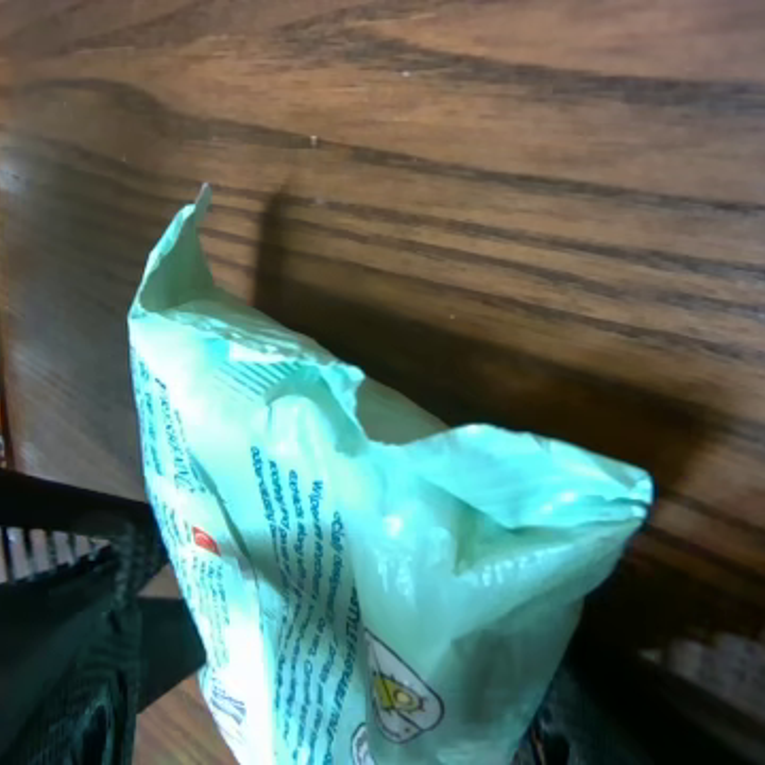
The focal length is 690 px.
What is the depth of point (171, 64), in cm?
12.0
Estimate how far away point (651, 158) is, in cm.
6.7
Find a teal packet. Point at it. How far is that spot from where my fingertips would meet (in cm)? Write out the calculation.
Where the fingertips would meet: pixel (341, 632), depth ~ 9.5 cm
Teal packet: pixel (394, 545), depth ~ 7.3 cm
Ahead = object depth - fingertip depth = 7.3 - 9.5 = -2.2 cm
Right of the fingertips ~ 0.6 cm
Down from the fingertips ~ -1.7 cm
Distance = sqrt(ahead**2 + right**2 + down**2) = sqrt((-2.2)**2 + 0.6**2 + (-1.7)**2) = 2.8 cm
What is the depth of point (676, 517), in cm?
7.6
